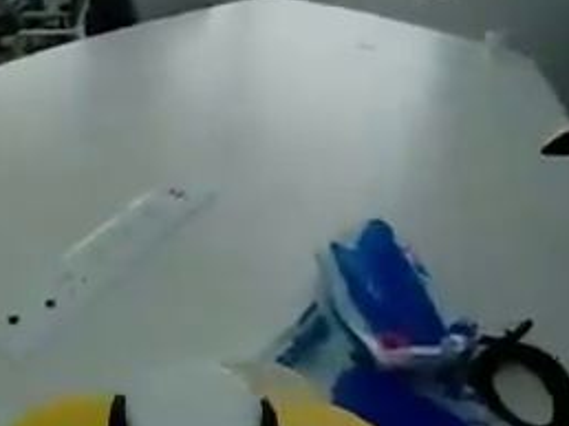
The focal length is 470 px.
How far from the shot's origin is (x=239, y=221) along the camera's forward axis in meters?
0.443

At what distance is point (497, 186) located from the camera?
533 mm

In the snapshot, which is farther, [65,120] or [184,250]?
[65,120]

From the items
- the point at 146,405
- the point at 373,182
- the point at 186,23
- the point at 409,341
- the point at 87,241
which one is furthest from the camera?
the point at 186,23

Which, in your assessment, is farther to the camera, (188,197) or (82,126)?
(82,126)

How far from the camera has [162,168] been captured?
50.4 centimetres

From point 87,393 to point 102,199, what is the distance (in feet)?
0.737

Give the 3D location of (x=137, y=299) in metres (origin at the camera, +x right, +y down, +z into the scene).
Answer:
(-0.115, 0.070, 0.355)

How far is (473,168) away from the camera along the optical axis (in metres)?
0.560

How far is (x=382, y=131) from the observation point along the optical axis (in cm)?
61.4

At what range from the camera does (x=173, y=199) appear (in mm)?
460

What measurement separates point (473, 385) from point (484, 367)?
20 mm

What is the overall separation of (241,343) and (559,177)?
49.6 centimetres

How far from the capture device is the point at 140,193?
1.519 feet

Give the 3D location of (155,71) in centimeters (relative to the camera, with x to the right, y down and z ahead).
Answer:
(-21.2, -23.4, 73.0)

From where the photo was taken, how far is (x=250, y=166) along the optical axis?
20.50 inches

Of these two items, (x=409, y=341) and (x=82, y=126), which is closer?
(x=409, y=341)

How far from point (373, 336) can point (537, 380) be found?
0.145 metres

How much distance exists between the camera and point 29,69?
2.402 ft

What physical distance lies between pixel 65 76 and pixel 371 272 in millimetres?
621

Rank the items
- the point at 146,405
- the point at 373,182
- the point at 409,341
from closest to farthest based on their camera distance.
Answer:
the point at 146,405 → the point at 409,341 → the point at 373,182

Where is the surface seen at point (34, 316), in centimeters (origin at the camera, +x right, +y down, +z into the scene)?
(-19.3, 8.6, 32.4)

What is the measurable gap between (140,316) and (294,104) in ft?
1.359
